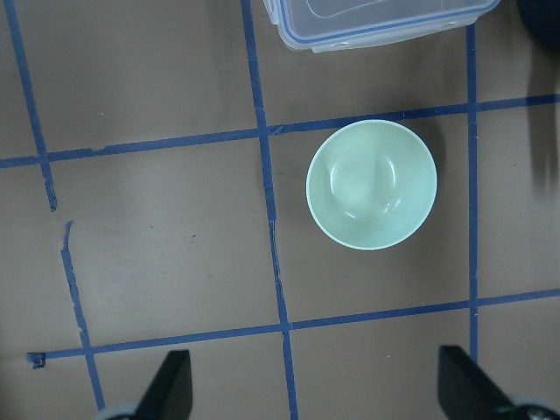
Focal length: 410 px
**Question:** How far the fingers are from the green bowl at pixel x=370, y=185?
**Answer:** 0.332 m, roughly.

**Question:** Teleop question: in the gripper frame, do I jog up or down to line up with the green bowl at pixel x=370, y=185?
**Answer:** Move the gripper up.

